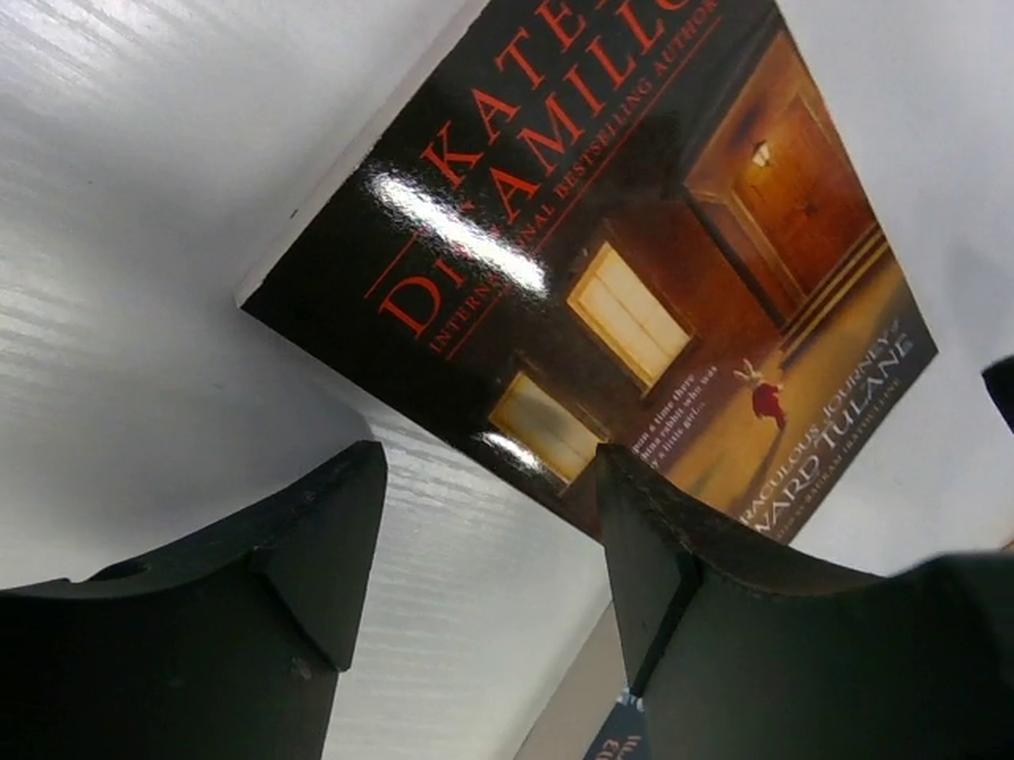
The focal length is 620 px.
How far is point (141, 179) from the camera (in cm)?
10.8
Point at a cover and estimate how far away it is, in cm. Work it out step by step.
Position in the image: (610, 236)
Edges: (484, 463), (799, 56)
Span in pixels = √((799 - 484)² + (463 - 56)²) = 515 px
Physical span ≈ 12.2 cm
Distance from the camera = focal length · physical span / span in pixels = 620 · 12.2 / 515 = 14.7 cm
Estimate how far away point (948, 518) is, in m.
0.30
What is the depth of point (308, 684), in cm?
10.0
